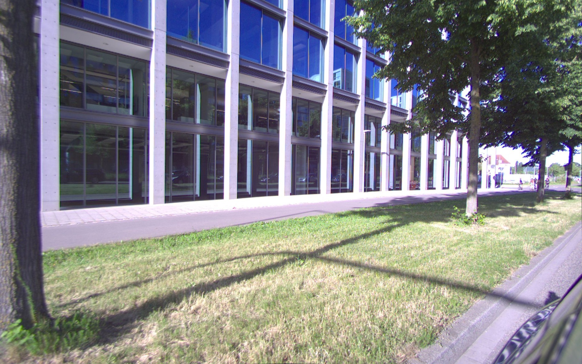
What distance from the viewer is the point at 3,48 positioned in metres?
2.04

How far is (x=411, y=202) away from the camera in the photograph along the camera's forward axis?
51.9ft

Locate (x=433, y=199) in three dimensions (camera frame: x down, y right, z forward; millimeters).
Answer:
(1197, 8760, 18053)

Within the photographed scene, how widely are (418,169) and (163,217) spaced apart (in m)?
30.0

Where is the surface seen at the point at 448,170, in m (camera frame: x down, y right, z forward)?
(-0.97, 20.50, 38.34)

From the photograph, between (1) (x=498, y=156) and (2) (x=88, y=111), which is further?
(1) (x=498, y=156)

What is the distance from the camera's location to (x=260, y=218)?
10.2 m

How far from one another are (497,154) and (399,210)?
43701 mm

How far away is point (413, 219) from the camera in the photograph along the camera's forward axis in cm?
944

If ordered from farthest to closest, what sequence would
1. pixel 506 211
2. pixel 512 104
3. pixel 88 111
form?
pixel 512 104
pixel 88 111
pixel 506 211

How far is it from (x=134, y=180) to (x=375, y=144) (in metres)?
20.1

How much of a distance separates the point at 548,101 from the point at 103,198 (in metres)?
21.4

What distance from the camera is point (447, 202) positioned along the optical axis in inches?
633

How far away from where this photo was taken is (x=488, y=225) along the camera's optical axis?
8.53 meters

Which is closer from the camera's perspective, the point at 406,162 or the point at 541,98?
the point at 541,98

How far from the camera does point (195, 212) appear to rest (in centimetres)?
1097

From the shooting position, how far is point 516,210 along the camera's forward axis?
12.1 metres

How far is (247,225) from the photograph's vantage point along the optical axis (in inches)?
334

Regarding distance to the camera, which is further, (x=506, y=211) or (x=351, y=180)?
(x=351, y=180)

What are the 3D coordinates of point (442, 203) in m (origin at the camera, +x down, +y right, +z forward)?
(1.21, 7.68, 14.84)

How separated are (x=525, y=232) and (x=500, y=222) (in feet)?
7.07

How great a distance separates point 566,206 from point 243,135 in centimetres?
1650

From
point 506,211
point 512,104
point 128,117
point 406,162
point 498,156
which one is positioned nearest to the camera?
point 506,211
